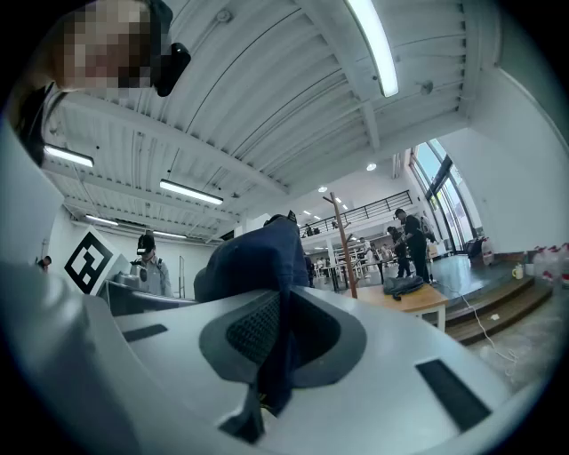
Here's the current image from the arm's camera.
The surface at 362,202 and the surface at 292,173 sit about 6.17 m from each other.
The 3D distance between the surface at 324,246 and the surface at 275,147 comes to 7.75 m.
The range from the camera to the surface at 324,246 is 8.65 m.
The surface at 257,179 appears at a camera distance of 2.33 m.
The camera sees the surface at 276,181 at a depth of 2.67 m.
